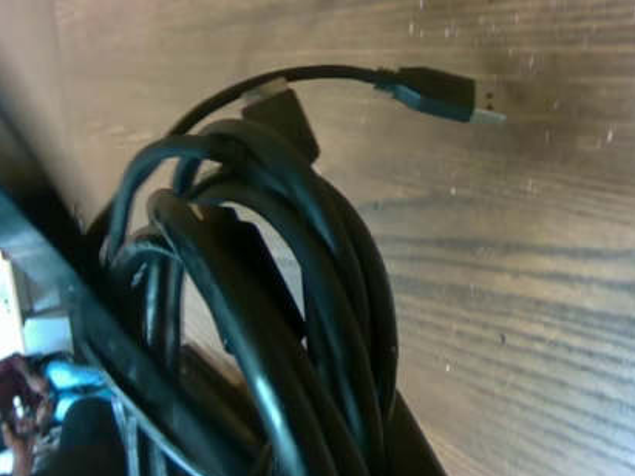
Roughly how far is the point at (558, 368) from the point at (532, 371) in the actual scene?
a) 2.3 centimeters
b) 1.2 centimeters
b
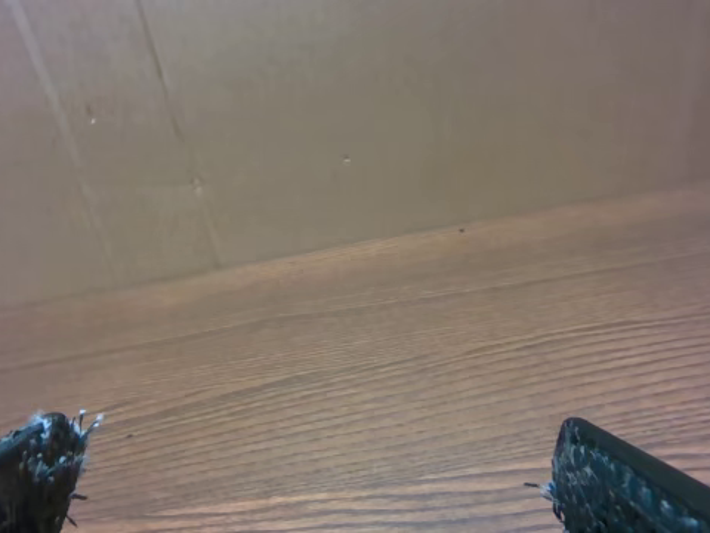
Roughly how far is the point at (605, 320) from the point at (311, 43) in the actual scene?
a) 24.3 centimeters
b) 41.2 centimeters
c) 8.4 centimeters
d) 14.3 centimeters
b
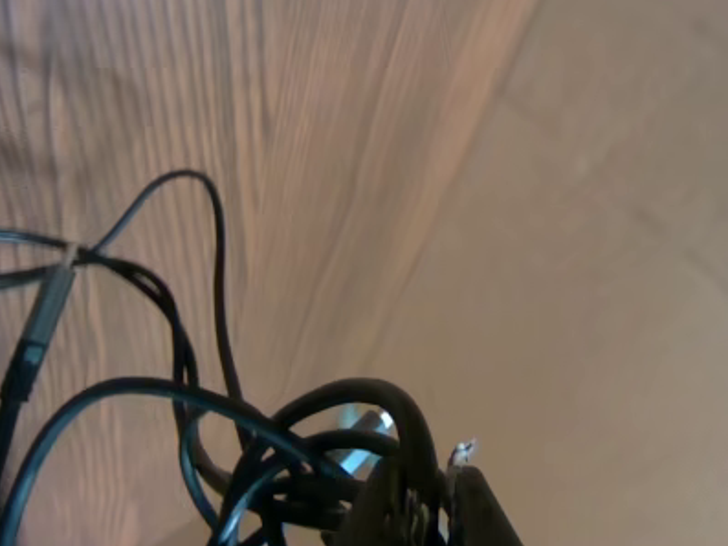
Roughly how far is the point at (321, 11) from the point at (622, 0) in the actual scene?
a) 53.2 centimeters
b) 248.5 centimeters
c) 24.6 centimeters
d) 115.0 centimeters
c
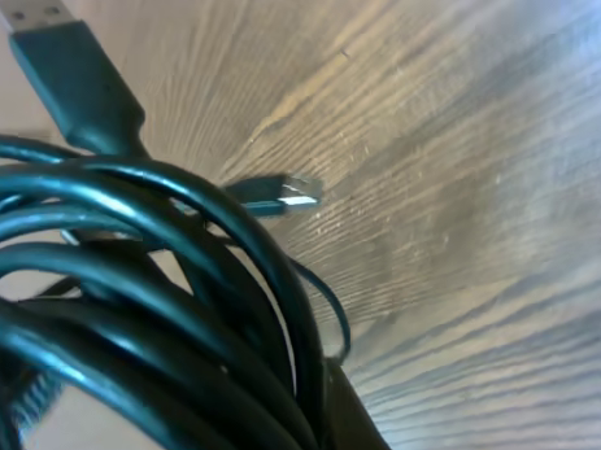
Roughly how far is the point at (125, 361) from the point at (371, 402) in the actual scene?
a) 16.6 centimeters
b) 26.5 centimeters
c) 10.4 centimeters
b
